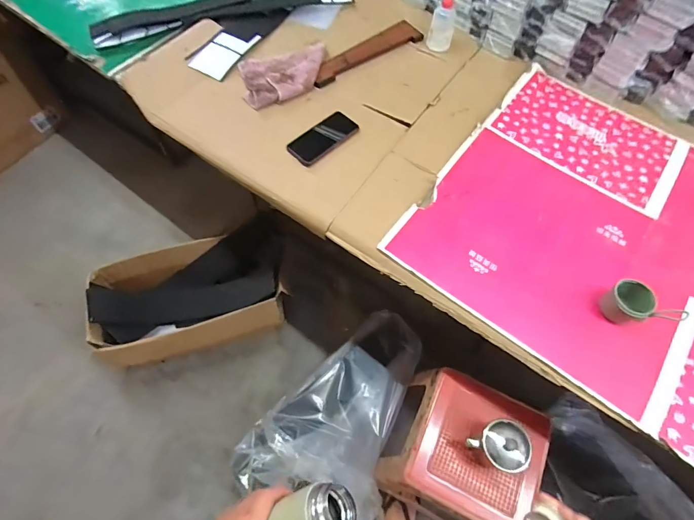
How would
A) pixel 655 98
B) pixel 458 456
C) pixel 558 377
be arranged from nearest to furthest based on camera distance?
pixel 558 377, pixel 458 456, pixel 655 98

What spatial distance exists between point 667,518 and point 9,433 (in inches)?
77.51

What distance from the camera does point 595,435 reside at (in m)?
1.16

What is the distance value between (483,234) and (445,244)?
8.4 cm

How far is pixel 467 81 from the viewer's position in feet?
3.12

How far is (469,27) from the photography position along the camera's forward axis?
104.5cm

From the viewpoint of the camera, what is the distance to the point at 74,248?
151.0 centimetres

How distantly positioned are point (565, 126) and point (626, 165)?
15.9cm

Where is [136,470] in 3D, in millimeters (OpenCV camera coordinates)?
(-649, 648, 1170)

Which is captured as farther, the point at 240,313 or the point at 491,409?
the point at 240,313

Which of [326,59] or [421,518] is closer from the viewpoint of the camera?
[326,59]

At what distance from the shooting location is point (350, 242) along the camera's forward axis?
0.77 meters

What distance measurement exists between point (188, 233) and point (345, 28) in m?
1.11

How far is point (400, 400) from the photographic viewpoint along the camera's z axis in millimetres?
1096

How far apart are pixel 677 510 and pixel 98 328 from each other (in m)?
1.75

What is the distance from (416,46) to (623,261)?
72.7 cm

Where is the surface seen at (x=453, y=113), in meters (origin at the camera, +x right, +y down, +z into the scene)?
(0.255, -0.350, 0.908)

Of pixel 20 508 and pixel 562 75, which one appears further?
pixel 20 508

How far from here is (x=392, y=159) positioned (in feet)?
2.81

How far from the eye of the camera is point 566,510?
488mm

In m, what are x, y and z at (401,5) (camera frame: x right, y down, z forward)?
(0.161, -0.752, 1.124)

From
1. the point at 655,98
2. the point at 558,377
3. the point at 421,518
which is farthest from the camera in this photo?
the point at 421,518

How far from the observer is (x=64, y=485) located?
3.762 feet
